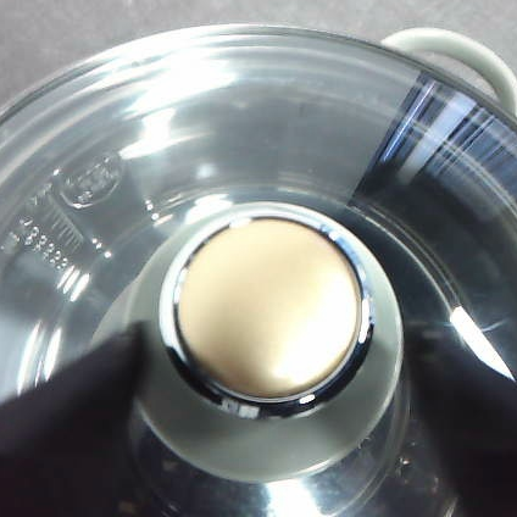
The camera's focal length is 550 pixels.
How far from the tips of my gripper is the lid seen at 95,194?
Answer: The fingertips are 117 mm from the lid seen at 95,194.
